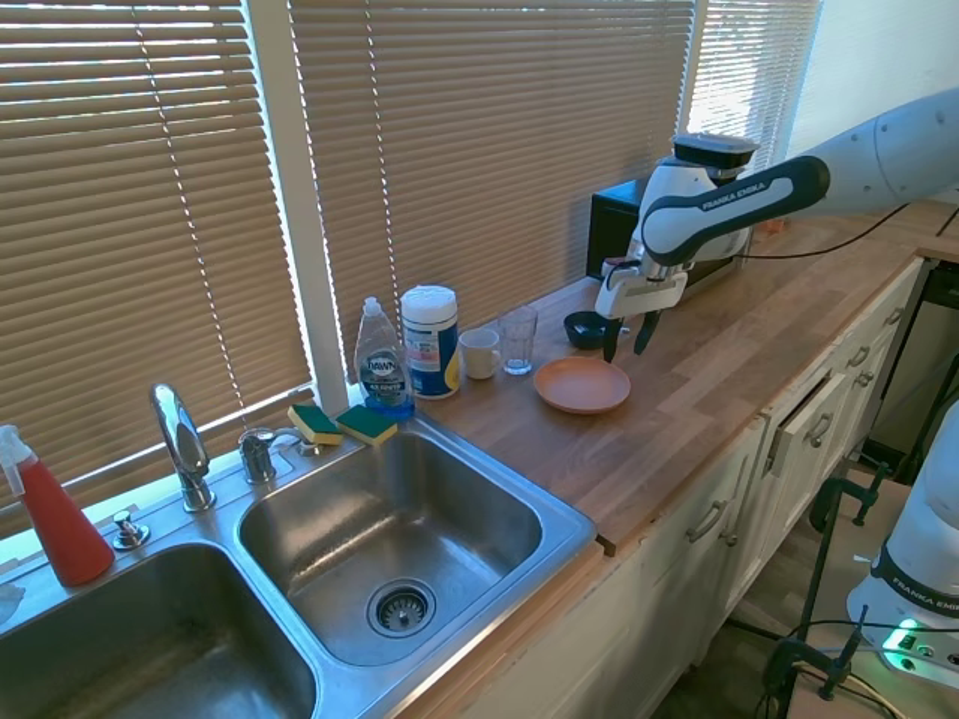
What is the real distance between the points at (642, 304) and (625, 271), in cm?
8.1
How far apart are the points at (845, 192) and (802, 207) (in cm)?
4.7
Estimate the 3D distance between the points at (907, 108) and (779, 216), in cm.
16.3
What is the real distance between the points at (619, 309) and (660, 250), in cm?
16.7
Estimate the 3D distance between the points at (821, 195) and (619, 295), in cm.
33.7
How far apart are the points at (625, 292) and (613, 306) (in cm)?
3.2
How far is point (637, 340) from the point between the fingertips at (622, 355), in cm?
4.6
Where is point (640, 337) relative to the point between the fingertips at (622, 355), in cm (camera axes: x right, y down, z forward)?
3.6, -3.4, 1.0
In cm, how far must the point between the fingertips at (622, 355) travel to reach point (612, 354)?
5.2
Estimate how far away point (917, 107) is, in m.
0.653
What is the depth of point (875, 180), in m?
0.687
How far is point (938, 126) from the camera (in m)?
0.631
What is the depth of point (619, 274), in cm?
97.9
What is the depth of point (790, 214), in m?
0.747
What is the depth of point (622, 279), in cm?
97.2
